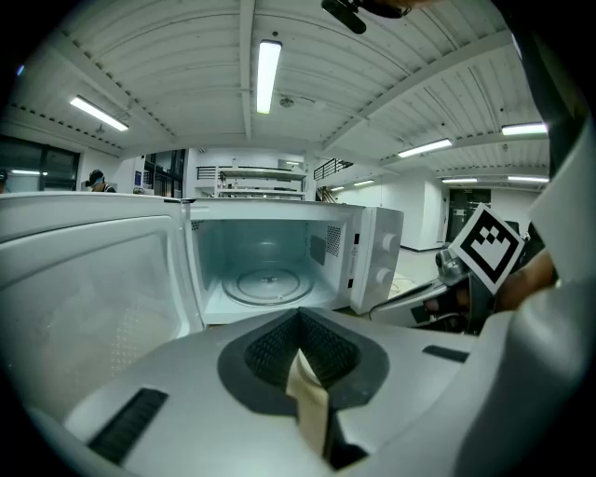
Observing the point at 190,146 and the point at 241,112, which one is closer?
the point at 241,112

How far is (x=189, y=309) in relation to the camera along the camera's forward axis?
186 millimetres

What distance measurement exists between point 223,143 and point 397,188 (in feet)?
18.667

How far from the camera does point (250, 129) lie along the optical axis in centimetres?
241.9

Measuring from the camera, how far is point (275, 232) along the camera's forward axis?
499mm

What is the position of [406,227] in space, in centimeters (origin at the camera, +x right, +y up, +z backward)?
(388.9, 37.8, -425.0)

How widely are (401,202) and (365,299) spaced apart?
559.2cm

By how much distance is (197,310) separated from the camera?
0.212 meters

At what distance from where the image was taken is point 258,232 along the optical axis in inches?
19.10

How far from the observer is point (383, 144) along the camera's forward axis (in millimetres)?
2922

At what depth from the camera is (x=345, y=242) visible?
0.279m

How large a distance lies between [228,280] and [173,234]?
0.753 ft

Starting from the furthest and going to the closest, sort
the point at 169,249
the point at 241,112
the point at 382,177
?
the point at 382,177 > the point at 241,112 > the point at 169,249

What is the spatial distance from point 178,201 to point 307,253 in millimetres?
402

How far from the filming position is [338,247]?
0.298 m

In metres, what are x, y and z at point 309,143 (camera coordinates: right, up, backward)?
(0.335, 2.509, -3.271)

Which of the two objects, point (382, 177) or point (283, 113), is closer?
point (283, 113)
